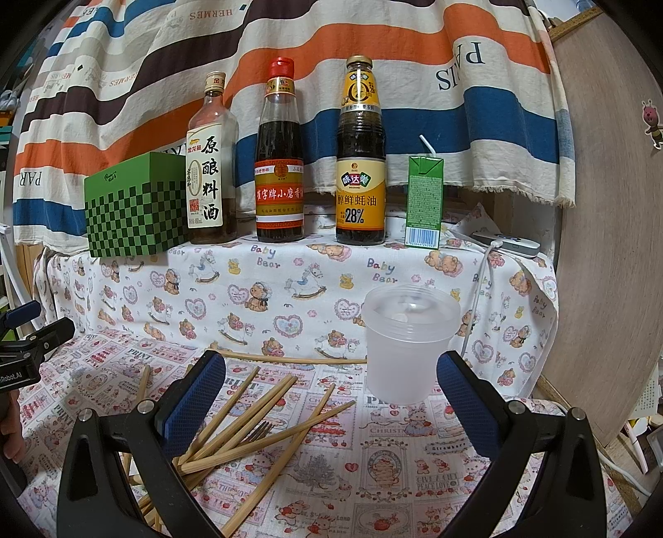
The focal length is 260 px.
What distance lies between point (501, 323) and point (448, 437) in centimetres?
17.7

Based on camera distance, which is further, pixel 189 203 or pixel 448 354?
pixel 189 203

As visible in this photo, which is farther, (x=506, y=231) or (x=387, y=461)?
(x=506, y=231)

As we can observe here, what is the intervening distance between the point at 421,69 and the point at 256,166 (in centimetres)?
27.0

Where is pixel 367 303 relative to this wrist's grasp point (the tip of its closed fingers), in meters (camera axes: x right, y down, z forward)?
(0.033, -0.013, 0.113)

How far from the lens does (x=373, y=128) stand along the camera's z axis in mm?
249

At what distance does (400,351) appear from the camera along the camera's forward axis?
20.5 cm

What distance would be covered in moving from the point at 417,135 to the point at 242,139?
0.783ft

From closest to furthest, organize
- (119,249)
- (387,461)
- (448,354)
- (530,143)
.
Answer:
1. (448,354)
2. (387,461)
3. (530,143)
4. (119,249)

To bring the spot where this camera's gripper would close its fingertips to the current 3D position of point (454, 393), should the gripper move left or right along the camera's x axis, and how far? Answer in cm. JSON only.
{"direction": "right", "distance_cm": 4.6}

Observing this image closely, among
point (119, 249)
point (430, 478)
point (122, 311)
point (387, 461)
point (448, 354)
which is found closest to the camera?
point (448, 354)

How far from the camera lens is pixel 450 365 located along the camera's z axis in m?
0.09

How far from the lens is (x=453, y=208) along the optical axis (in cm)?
36.7

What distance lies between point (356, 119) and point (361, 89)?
42mm

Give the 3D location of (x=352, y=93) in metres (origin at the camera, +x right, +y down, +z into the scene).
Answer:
(0.023, -0.216, 0.238)

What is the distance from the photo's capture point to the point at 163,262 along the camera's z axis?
29.1 centimetres

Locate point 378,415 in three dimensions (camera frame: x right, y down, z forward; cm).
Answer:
(4.6, 13.5, 22.2)

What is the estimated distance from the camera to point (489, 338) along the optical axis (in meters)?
0.27

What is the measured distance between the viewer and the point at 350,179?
26.6 centimetres

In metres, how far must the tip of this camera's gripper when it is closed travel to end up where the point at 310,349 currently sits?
0.19

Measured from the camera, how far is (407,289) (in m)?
0.28

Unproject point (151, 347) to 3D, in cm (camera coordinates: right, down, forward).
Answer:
(-27.9, 10.5, 31.0)

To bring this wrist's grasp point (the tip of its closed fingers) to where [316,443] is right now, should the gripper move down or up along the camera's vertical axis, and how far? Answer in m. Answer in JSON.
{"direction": "down", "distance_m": 0.107}

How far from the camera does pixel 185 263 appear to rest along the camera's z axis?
29.0 centimetres

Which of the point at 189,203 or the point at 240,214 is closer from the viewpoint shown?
the point at 189,203

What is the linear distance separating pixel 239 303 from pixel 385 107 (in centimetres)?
31.9

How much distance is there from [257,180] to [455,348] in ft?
1.09
